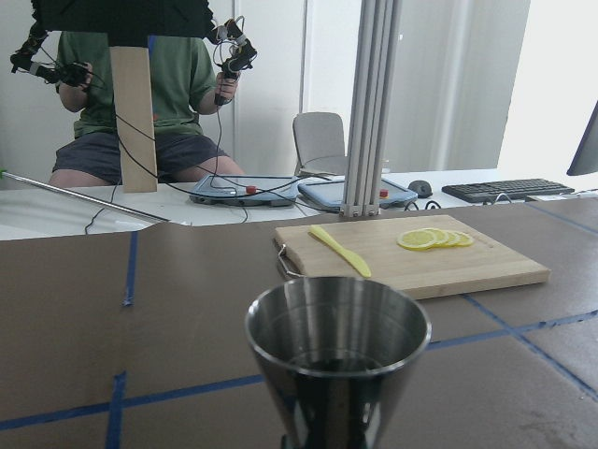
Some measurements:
depth at point column 192, row 387: 38 centimeters
depth at point column 579, row 264: 65 centimeters
depth at point column 176, row 81: 162 centimeters
depth at point column 189, row 56: 164 centimeters
depth at point column 319, row 221: 78 centimeters
depth at point column 111, row 211: 107 centimeters
